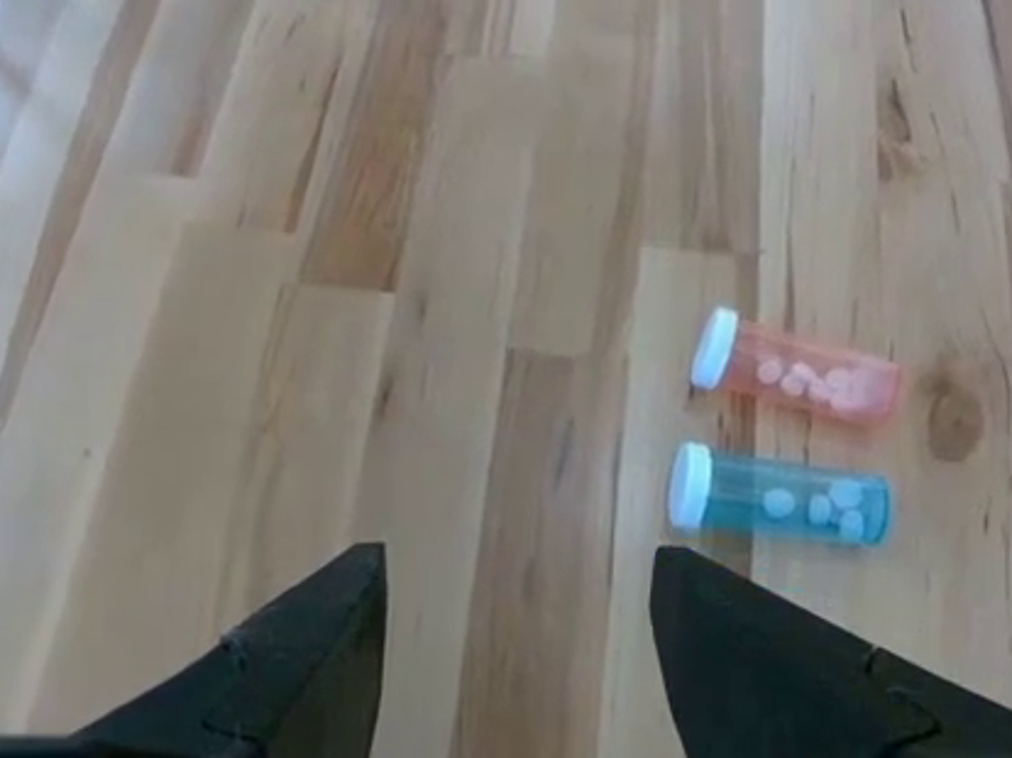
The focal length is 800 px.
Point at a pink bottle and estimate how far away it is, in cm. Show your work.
Location: (839, 382)
Edges: (701, 346), (899, 388)
Apparent size = sqrt((899 - 701)**2 + (388 - 346)**2) = 202 px
True size ~ 6.7 cm
Distance from the camera = focal length * true size / apparent size = 800 * 6.7 / 202 = 26.5 cm
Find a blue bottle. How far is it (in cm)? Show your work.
Location: (737, 492)
Edges: (672, 485), (891, 505)
Apparent size = sqrt((891 - 672)**2 + (505 - 485)**2) = 220 px
True size ~ 6.6 cm
Distance from the camera = focal length * true size / apparent size = 800 * 6.6 / 220 = 24.0 cm
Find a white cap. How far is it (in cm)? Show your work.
Location: (719, 331)
Edges: (701, 388), (729, 308)
Apparent size = sqrt((729 - 701)**2 + (388 - 308)**2) = 85 px
True size ~ 2.8 cm
Distance from the camera = focal length * true size / apparent size = 800 * 2.8 / 85 = 26.4 cm
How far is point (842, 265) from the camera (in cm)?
28.6
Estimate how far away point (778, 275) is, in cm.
28.6
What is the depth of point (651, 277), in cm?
28.9
